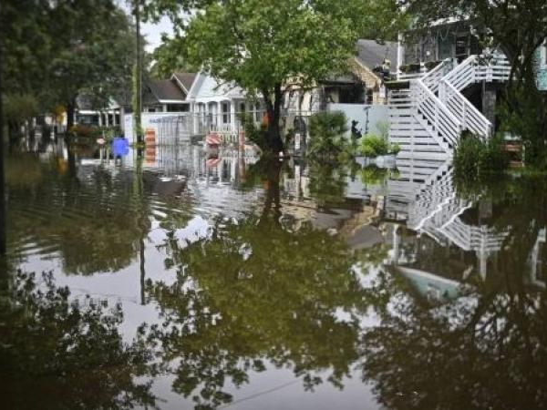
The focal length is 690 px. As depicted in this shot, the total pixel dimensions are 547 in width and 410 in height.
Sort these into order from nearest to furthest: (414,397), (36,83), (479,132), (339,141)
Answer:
(414,397) → (36,83) → (479,132) → (339,141)

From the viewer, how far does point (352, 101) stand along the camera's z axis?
128 ft

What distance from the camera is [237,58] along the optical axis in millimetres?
29685

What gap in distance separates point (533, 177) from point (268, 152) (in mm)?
15553

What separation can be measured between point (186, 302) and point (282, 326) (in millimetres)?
1242

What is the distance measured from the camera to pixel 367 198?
49.6ft

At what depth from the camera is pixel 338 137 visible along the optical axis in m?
30.2

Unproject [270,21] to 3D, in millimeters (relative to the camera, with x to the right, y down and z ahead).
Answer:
(-132, -7573, 28328)

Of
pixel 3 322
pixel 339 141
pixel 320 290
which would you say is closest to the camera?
pixel 3 322

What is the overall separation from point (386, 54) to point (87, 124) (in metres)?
43.4

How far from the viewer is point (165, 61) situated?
91.9 feet

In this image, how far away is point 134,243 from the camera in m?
9.78

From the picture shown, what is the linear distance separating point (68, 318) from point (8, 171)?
724 inches

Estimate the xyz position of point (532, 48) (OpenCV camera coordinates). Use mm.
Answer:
(6982, -4209, 18509)

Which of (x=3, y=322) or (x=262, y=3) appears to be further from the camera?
(x=262, y=3)

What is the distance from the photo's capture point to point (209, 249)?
930cm

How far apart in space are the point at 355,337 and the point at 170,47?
20.4m

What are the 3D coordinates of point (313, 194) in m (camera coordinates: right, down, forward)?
(0.91, -0.24, 15.84)

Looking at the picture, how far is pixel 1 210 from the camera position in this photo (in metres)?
7.53

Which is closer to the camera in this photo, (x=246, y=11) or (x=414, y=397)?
(x=414, y=397)

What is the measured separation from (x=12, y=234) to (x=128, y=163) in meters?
18.4

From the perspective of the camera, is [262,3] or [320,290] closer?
[320,290]

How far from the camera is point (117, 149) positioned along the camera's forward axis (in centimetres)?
4018
